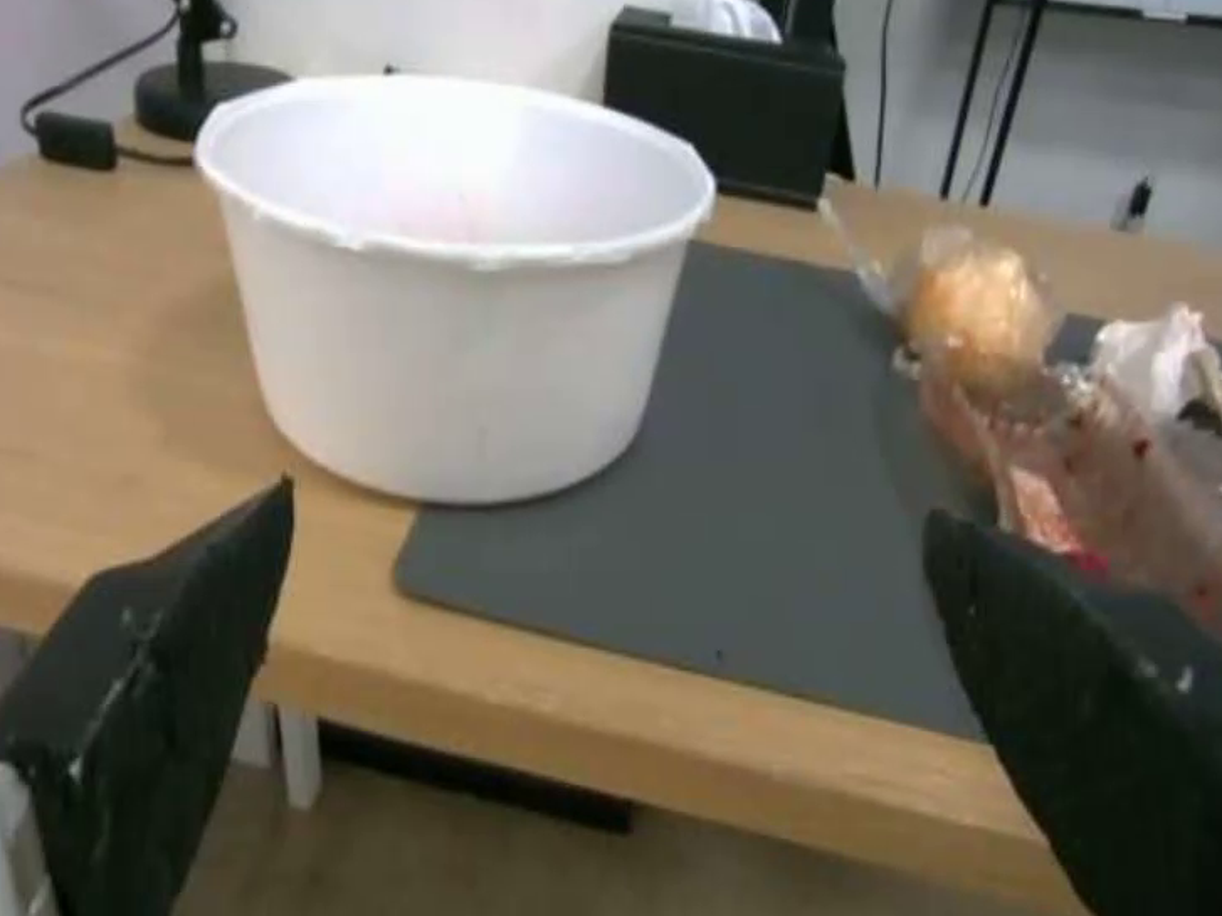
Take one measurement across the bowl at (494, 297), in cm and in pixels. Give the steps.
True size ≈ 18.4 cm
Opposite edges: (232, 261), (667, 321)
Size in the image = √((667 - 232)² + (321 - 261)²) = 439 px
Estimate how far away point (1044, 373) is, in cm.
44.5
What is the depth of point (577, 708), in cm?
28.6
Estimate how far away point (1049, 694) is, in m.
0.098
